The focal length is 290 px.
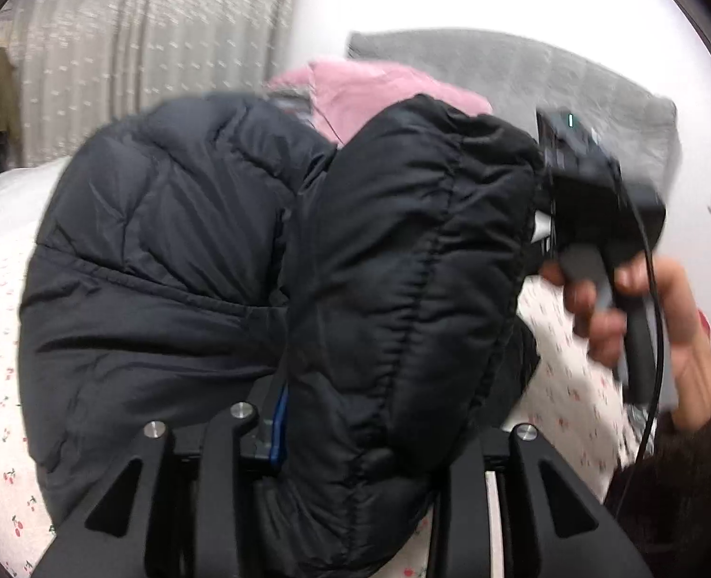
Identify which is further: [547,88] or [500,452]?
[547,88]

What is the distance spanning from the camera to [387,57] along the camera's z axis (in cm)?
118.3

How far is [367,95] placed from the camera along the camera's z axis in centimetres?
62.0

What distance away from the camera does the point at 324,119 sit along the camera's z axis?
63.6 cm

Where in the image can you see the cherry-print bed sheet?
(3,354)

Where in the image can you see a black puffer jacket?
[201,251]

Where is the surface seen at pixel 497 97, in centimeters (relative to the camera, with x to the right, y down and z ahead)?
(58.5, -77.1, 89.7)

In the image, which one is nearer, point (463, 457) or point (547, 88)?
point (463, 457)

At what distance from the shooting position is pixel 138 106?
132.5 cm

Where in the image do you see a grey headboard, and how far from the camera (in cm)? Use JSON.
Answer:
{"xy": [543, 79], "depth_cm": 74.6}

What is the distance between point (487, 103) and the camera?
0.84 metres

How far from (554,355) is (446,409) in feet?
0.96

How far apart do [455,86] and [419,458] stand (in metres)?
1.38

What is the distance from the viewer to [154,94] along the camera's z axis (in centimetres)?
135.1

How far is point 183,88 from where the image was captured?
1.47 meters

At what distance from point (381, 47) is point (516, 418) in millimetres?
1726

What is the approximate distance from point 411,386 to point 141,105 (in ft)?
7.77

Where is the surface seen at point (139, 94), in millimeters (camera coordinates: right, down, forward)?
(-1486, -1368, 1276)

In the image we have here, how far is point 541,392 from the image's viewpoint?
22.3cm

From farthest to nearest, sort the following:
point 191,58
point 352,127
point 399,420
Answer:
point 191,58 > point 352,127 > point 399,420
